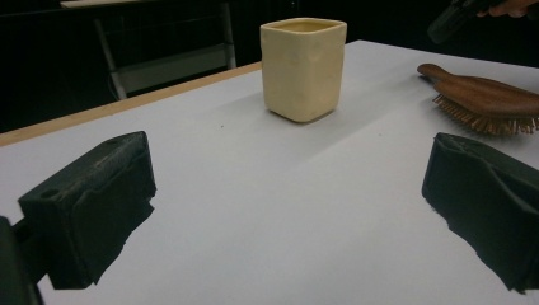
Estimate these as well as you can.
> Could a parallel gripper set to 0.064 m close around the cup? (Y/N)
N
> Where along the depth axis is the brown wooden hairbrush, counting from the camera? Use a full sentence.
Looking through the camera, the brown wooden hairbrush is about 0.278 m away.
